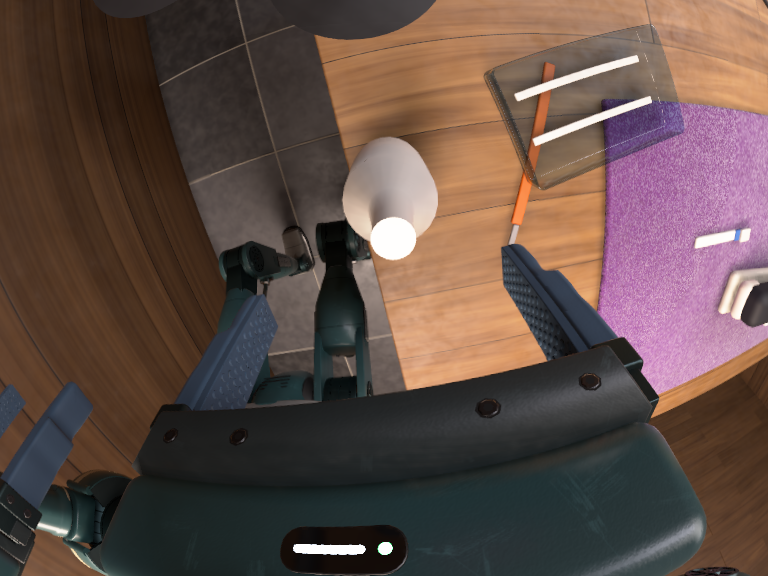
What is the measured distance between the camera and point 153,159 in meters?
0.966

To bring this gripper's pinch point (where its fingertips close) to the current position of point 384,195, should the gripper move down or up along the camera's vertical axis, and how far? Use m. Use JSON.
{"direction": "up", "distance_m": 0.073}

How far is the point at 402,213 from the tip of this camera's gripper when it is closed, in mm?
92

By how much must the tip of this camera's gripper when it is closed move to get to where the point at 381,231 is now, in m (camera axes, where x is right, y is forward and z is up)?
(-0.001, 0.066, 0.037)

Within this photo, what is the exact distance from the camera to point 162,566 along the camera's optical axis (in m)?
0.034

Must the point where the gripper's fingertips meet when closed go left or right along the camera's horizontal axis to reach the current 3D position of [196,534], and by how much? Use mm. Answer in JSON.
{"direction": "left", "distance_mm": 31}

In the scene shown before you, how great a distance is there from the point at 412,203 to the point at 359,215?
51 mm

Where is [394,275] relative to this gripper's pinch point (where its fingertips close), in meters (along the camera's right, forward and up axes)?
(0.018, 0.396, 0.021)

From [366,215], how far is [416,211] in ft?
0.142

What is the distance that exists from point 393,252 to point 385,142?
206 mm

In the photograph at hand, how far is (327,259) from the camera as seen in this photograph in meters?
0.776

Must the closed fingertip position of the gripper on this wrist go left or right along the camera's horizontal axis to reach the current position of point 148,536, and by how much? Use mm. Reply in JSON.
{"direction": "left", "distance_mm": 43}

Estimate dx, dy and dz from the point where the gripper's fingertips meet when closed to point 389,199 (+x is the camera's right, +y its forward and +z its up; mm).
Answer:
(5, 98, 68)

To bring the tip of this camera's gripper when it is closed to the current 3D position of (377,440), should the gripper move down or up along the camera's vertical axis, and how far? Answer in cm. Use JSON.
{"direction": "down", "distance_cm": 2.7}

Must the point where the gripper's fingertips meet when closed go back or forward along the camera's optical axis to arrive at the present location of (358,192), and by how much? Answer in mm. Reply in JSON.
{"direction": "forward", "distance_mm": 136}

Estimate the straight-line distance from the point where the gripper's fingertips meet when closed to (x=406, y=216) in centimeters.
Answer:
9.0

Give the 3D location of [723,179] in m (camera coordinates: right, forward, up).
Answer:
(0.705, 0.421, 0.225)

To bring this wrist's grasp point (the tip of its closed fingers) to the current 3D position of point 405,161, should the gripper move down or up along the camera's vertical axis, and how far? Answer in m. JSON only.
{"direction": "up", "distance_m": 0.113}

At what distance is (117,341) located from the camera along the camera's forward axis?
72.8 cm

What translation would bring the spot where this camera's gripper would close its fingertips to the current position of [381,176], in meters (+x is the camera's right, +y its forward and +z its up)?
(-0.001, 0.126, 0.096)
